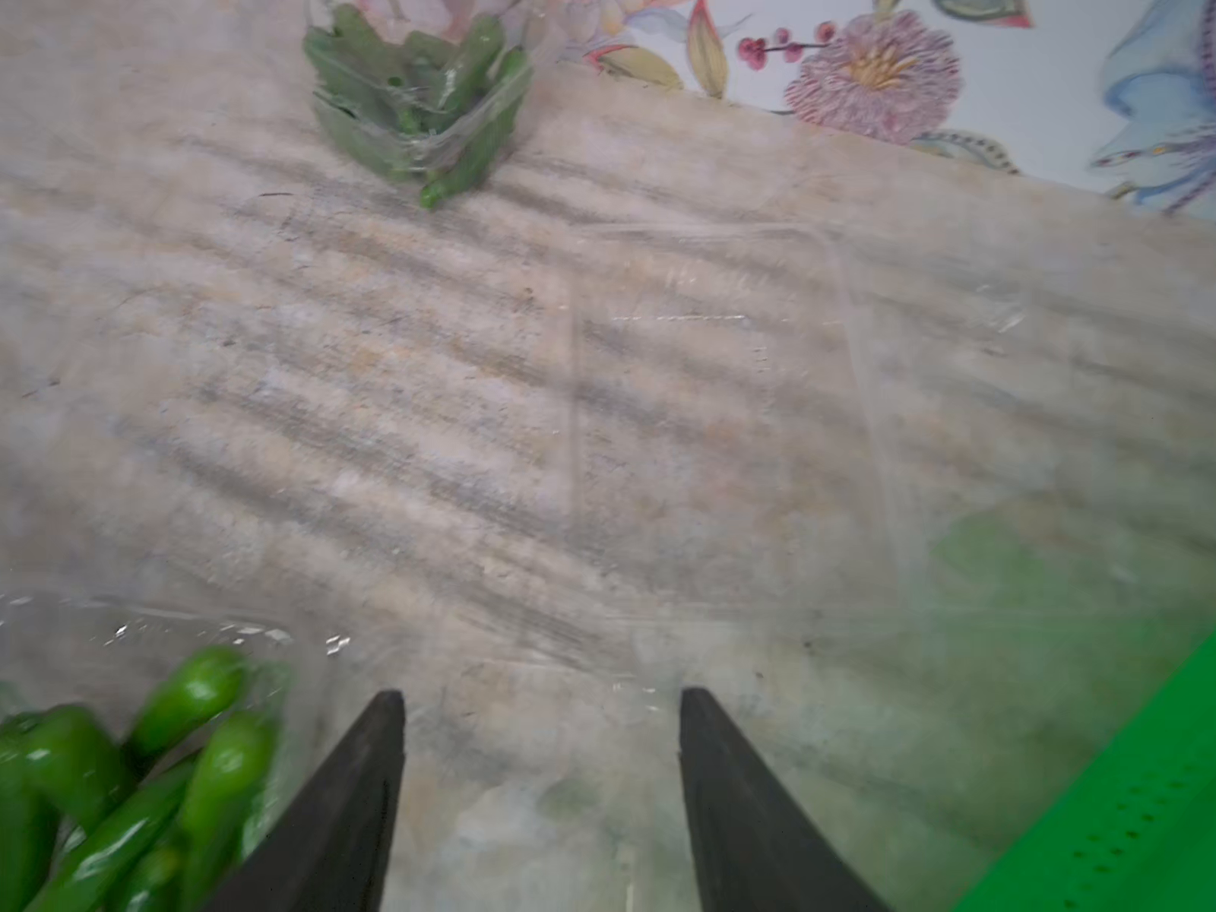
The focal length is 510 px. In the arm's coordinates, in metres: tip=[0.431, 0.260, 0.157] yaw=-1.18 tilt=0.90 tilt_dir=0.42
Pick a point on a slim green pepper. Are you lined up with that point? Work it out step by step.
Slim green pepper: at (83, 777)
Spot straight below the gripper: (551, 705)
Error right in the picture ~ -0.163 m
Error up in the picture ~ -0.023 m
Picture right, in the arm's axes = (cos(yaw), sin(yaw)) = (cos(-1.18), sin(-1.18)) = (0.381, -0.925)
Picture up, in the arm's axes = (-sin(yaw), cos(yaw)) = (0.925, 0.381)
Move = error right * picture right + error up * picture up = -0.163 * (0.381, -0.925) + (-0.023) * (0.925, 0.381) = (-0.083, 0.142) m
Target = tip + move = (0.431, 0.260) + (-0.083, 0.142) = (0.348, 0.402) m
Length of the move = sqrt((-0.083)**2 + 0.142**2) = 0.164 m
Lined up (within 0.02 m)? 0.164 >= 0.02, so no
